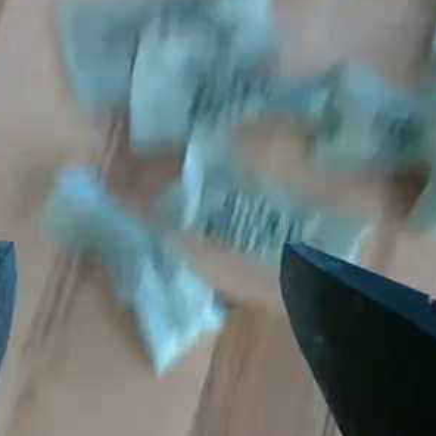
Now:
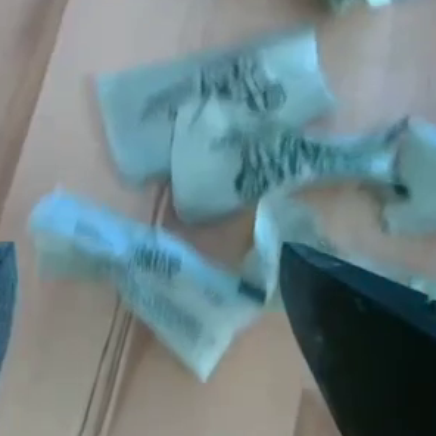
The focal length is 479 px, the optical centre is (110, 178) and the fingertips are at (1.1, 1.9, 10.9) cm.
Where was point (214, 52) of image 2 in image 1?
out of view
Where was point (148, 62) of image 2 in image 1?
out of view
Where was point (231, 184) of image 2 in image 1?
[186, 114]
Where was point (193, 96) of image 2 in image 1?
[154, 29]
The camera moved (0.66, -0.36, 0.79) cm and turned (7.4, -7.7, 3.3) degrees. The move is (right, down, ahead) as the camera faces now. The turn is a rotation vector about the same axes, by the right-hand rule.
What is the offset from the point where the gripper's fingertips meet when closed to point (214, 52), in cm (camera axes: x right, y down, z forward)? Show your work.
Match in image 1: out of view, so can't triangulate
Estimated depth ≈ 13.7 cm
Right of the camera = (x - centre x) * depth / focal length = (214 - 110) * 13.7 / 479 = 3.0 cm
Down from the camera = (y - centre y) * depth / focal length = (52 - 178) * 13.7 / 479 = -3.6 cm
From the fingertips = (right, down, depth) - fingertips = (3.0, -3.6, 13.7) - (1.1, 1.9, 10.9) = (1.9, -5.5, 2.8) cm
Between the fingers? no
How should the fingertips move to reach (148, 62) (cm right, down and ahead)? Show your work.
Match in image 1: out of view, so can't triangulate
Estimated depth ≈ 13.9 cm
Right of the camera = (x - centre x) * depth / focal length = (148 - 110) * 13.9 / 479 = 1.1 cm
Down from the camera = (y - centre y) * depth / focal length = (62 - 178) * 13.9 / 479 = -3.4 cm
From the fingertips = (right, down, depth) - fingertips = (1.1, -3.4, 13.9) - (1.1, 1.9, 10.9) = (0.0, -5.3, 3.0) cm
Between the fingers? no
